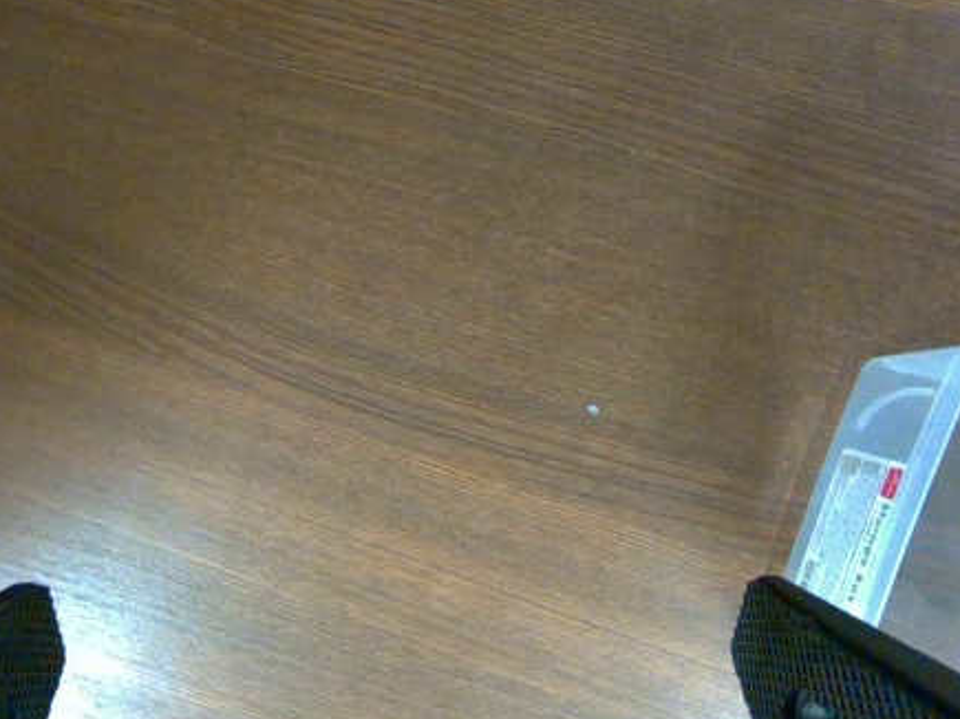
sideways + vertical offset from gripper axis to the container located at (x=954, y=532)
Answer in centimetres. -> You'd move 26.5cm right and 15.0cm down.
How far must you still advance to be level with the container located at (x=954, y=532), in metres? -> 0.201m more.
